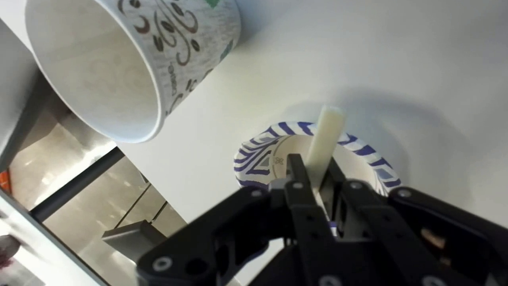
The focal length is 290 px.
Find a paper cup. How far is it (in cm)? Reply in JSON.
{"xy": [190, 43], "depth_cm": 16.4}
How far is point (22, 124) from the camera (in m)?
1.205
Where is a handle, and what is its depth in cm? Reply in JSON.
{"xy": [325, 139], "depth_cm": 14.6}
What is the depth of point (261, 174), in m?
0.296
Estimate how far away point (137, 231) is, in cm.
135.0
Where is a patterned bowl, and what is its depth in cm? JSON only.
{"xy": [254, 163], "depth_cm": 27.7}
